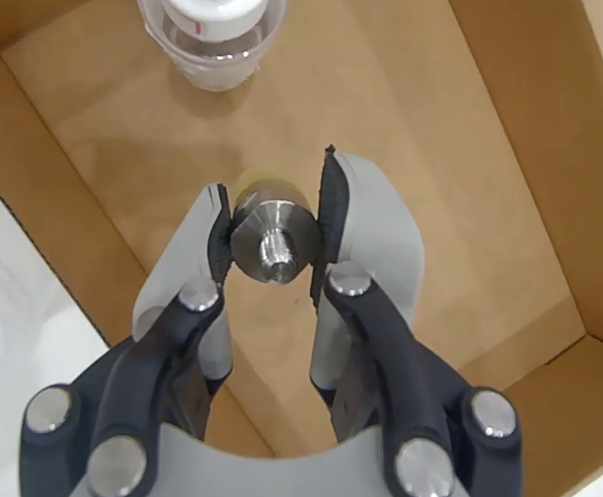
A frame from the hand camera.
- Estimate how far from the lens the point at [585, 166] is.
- approximately 18.7 cm
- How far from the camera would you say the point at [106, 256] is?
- approximately 17.6 cm
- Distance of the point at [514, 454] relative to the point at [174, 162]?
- approximately 17.3 cm
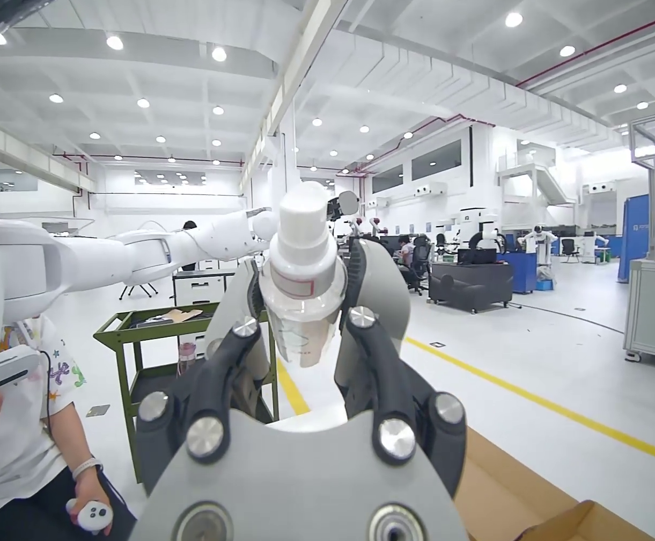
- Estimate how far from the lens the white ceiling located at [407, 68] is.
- approximately 310.0 cm
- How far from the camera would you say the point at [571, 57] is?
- approximately 305.4 cm
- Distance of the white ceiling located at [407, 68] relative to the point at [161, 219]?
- approximately 606.8 cm
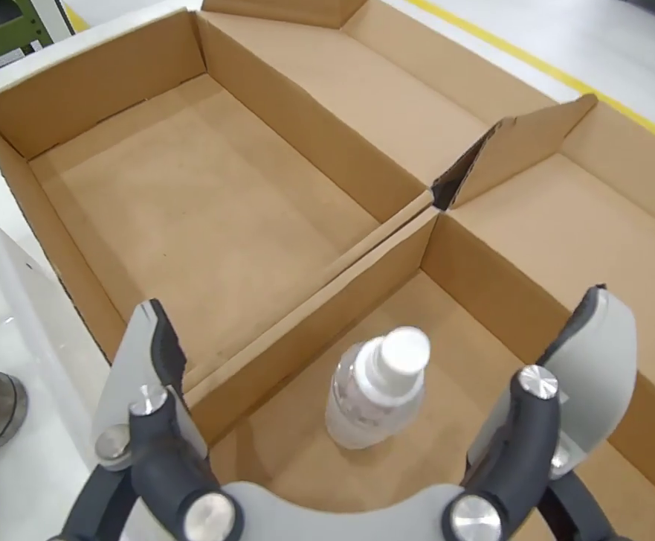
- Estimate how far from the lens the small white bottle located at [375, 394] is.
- approximately 12.9 cm
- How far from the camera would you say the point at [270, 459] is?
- approximately 21.8 cm
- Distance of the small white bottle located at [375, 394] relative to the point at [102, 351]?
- approximately 14.6 cm
